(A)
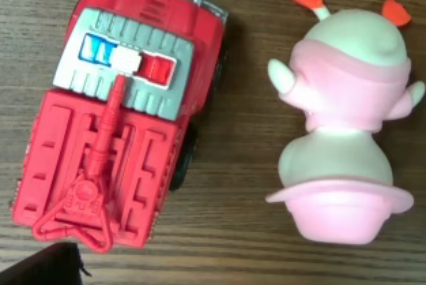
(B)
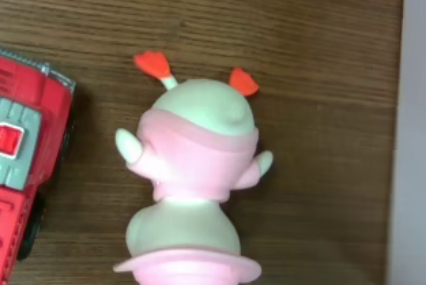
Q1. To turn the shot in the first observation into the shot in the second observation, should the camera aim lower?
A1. no

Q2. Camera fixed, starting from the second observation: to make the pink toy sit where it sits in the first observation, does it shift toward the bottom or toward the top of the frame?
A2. toward the top

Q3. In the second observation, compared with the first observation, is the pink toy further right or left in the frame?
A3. left

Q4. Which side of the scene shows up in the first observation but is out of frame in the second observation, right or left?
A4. left

